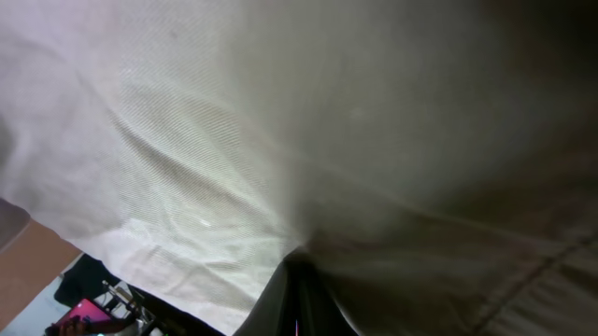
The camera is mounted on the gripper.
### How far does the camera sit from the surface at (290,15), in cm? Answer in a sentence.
The surface at (290,15) has a depth from the camera of 6.8 centimeters.

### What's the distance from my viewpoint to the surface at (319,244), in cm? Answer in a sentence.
From the lens, the surface at (319,244) is about 9.3 centimeters away.

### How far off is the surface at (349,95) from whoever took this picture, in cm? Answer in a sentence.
The picture puts the surface at (349,95) at a depth of 7.3 centimeters.

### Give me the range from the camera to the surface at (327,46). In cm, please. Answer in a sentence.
The estimated depth of the surface at (327,46) from the camera is 7.0 centimeters.

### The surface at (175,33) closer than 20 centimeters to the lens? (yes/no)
Yes.

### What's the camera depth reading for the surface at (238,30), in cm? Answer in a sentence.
From the lens, the surface at (238,30) is about 7.7 centimeters away.

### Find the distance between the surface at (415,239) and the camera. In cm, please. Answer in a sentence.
The camera depth at the surface at (415,239) is 8.1 centimeters.

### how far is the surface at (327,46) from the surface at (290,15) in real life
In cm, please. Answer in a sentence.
The real-world distance between the surface at (290,15) and the surface at (327,46) is approximately 1.1 centimeters.

